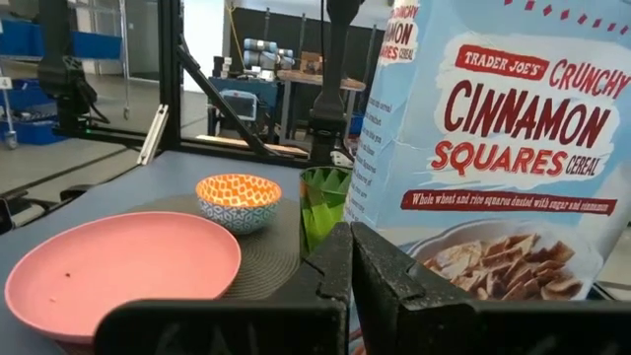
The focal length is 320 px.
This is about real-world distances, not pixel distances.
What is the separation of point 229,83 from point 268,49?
45.2 cm

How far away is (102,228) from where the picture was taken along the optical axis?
0.361m

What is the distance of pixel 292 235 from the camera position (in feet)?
1.490

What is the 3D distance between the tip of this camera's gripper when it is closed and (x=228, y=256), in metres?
0.278

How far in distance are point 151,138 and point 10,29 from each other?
11.528ft

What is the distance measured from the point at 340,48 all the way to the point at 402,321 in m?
0.683

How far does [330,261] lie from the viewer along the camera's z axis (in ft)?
0.242

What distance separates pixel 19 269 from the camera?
0.905ft

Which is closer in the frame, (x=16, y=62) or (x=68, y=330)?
(x=68, y=330)

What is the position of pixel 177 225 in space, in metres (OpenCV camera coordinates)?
(-0.174, 0.057, 0.397)

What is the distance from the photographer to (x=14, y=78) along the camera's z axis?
3.022m

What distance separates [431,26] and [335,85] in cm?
55.8

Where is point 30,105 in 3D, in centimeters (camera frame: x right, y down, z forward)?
(-287.9, -74.9, 316.0)

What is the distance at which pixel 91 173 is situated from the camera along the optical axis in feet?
8.994

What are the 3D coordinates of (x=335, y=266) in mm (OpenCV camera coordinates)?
(4, 19, 71)

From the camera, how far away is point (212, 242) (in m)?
0.381

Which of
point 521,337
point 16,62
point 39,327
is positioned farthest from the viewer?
point 16,62

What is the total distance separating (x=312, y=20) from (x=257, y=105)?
2206 millimetres

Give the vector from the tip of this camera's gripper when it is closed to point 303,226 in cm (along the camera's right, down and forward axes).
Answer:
(-2.6, 3.7, 26.5)

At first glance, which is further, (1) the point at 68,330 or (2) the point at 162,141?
(2) the point at 162,141

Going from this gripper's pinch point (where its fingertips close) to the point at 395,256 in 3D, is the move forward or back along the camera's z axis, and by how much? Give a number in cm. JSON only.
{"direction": "back", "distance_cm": 3.3}

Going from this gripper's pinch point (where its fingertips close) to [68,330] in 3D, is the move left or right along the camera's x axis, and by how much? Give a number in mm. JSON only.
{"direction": "left", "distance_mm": 208}

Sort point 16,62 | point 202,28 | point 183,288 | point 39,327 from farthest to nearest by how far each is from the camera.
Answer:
point 202,28 > point 16,62 > point 183,288 > point 39,327

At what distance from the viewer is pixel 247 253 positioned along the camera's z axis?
1.306 feet

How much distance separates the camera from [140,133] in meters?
0.780

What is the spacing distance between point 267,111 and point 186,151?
2.151 meters

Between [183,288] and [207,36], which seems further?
[207,36]
